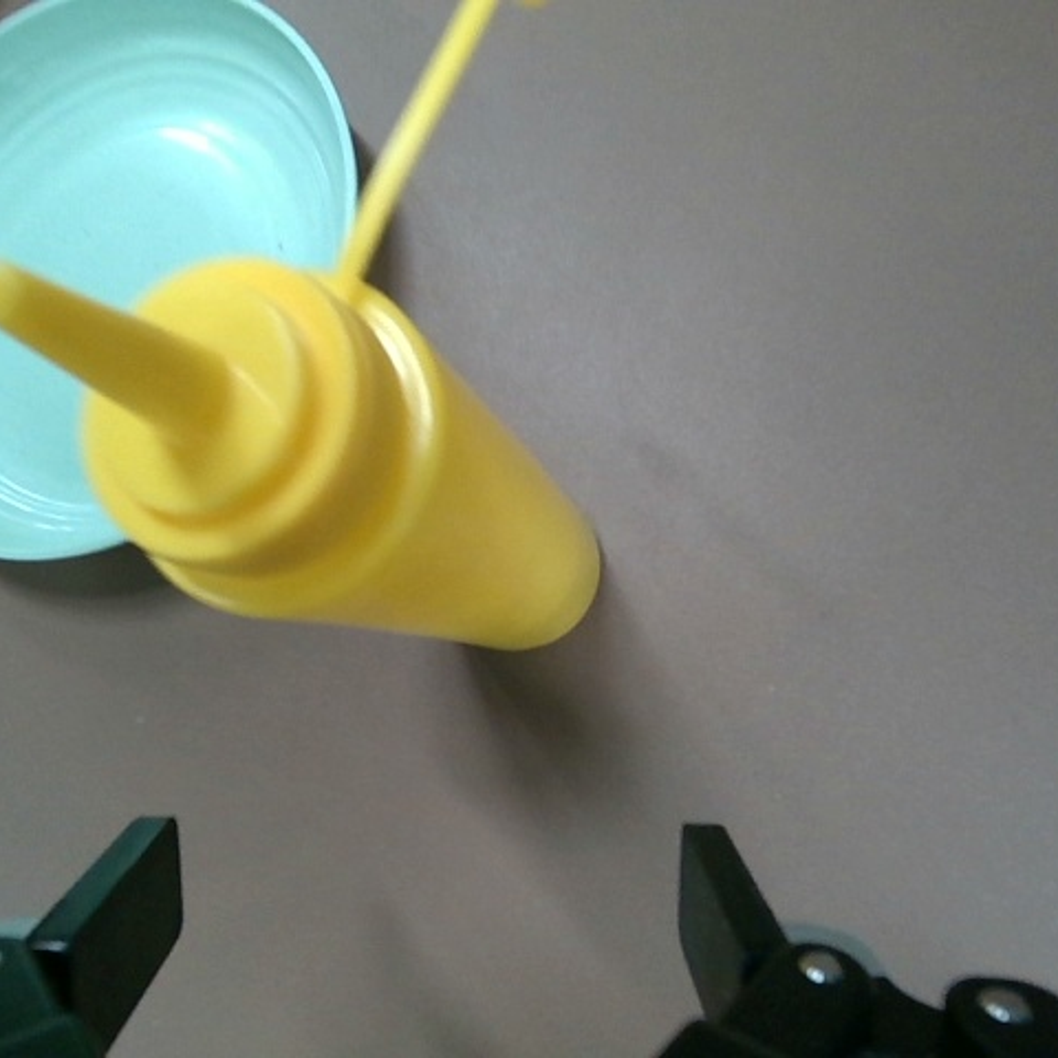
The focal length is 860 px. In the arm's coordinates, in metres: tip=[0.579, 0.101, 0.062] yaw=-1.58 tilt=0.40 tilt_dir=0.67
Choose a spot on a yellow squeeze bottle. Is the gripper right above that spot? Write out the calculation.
Yellow squeeze bottle: pixel (285, 446)
Where the gripper would land: (519, 802)
Error right in the picture ≈ 0.009 m (as if seen from straight overhead; perspective puts the point's pixel left of the landing spot)
Error up in the picture ≈ 0.055 m
Picture right, in the arm's axes = (cos(yaw), sin(yaw)) = (cos(-1.58), sin(-1.58)) = (-0.009, -1.000)
Picture up, in the arm's axes = (-sin(yaw), cos(yaw)) = (1.000, -0.009)
Move = error right × picture right + error up × picture up = 0.009 × (-0.009, -1.000) + 0.055 × (1.000, -0.009) = (0.055, -0.009) m
New position = tip + move = (0.579, 0.101) + (0.055, -0.009) = (0.634, 0.092) m
Distance to move = √(0.055² + (-0.009)²) = 0.056 m
Lined up (within 0.02 m)? 0.056 ≥ 0.02, so no
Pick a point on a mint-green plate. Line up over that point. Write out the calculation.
Mint-green plate: pixel (104, 144)
Where the gripper would land: (519, 802)
Error right in the picture ≈ -0.148 m
Error up in the picture ≈ 0.225 m
Picture right, in the arm's axes = (cos(yaw), sin(yaw)) = (cos(-1.58), sin(-1.58)) = (-0.009, -1.000)
Picture up, in the arm's axes = (-sin(yaw), cos(yaw)) = (1.000, -0.009)
Move = error right × picture right + error up × picture up = -0.148 × (-0.009, -1.000) + 0.225 × (1.000, -0.009) = (0.226, 0.146) m
New position = tip + move = (0.579, 0.101) + (0.226, 0.146) = (0.805, 0.247) m
Distance to move = √(0.226² + 0.146²) = 0.269 m
Lined up before the move (within 0.02 m)? 0.269 ≥ 0.02, so no
